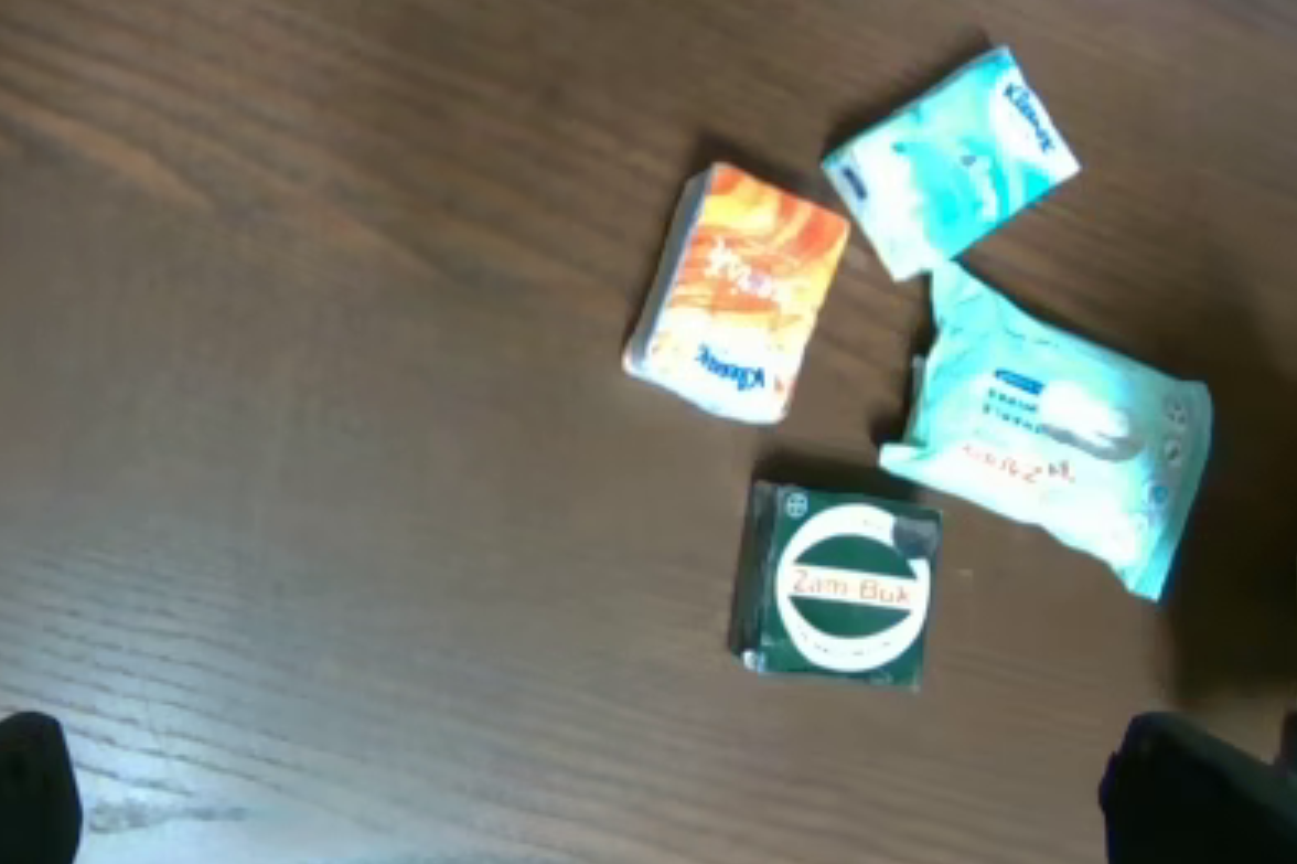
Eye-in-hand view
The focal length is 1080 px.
Which direction, right or left as seen in the image, should the teal wipes pouch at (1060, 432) be nudged to get it closer to the orange packet at (716, 349)?
(A) left
(B) right
-> A
Which way would a fan aimed from the orange packet at (716, 349) at the teal wipes pouch push the air, left or right as seen by the camera?
(A) left
(B) right
-> B
